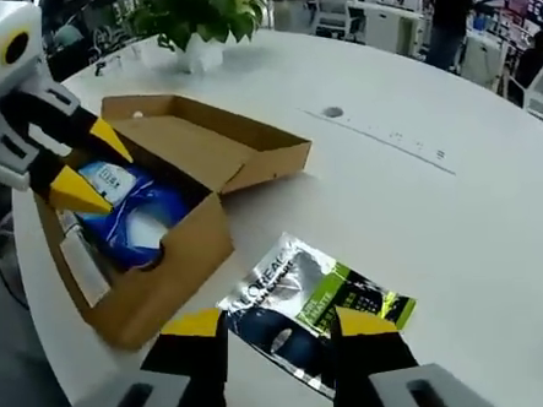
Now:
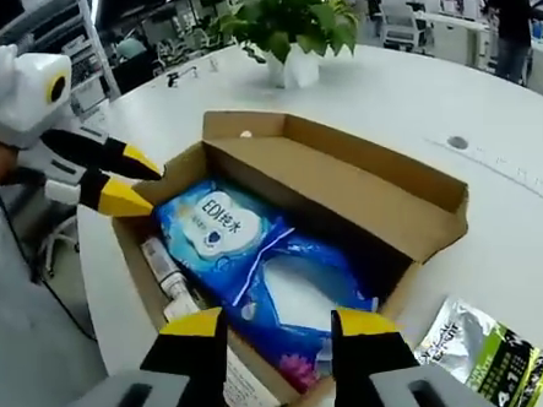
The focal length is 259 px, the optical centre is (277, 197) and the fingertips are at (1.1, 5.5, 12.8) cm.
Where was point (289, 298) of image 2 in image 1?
[141, 229]
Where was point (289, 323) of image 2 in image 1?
[136, 245]
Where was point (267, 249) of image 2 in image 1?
[131, 197]
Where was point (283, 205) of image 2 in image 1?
[147, 164]
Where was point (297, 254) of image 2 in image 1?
[151, 199]
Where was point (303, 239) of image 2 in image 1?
[157, 188]
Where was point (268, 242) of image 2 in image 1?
[132, 192]
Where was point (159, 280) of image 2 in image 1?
[65, 231]
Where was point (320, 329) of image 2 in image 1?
[153, 247]
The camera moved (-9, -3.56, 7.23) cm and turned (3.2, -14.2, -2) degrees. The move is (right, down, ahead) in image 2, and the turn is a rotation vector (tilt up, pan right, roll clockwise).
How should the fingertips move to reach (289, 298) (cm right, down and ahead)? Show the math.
Match in image 1: (141, 229)
Lens distortion: too large to triangulate
Depth by eye ≈ 19.3 cm
Right of the camera ≈ 0.9 cm
Down from the camera ≈ 7.9 cm
Offset = (right, down, depth) − fingertips = (0.9, 7.9, 19.3) − (1.1, 5.5, 12.8) = (-0.2, 2.4, 6.5) cm
Would the fingertips close on that exact spot? no
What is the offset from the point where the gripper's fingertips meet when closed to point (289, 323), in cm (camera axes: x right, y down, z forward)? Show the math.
Match in image 1: (136, 245)
Lens distortion: too large to triangulate
Depth by eye ≈ 17.2 cm
Right of the camera ≈ 0.9 cm
Down from the camera ≈ 9.1 cm
Offset = (right, down, depth) − fingertips = (0.9, 9.1, 17.2) − (1.1, 5.5, 12.8) = (-0.2, 3.6, 4.4) cm
Would the fingertips close on that exact spot? no
